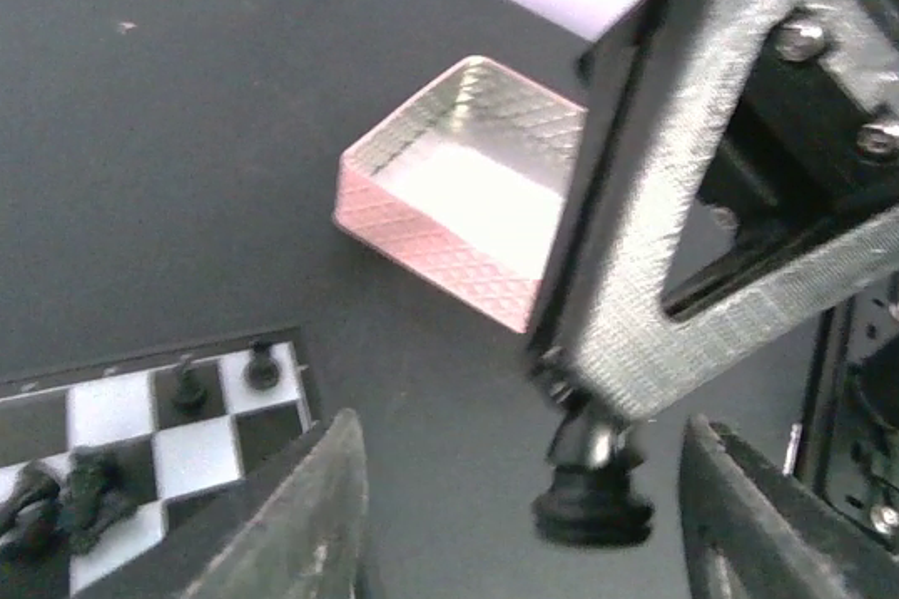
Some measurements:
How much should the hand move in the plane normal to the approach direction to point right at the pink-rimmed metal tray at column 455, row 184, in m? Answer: Left: 0.051m, down: 0.103m
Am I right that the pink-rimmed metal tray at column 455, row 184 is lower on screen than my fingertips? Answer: No
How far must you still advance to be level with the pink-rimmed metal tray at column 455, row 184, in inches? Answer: 14.5in
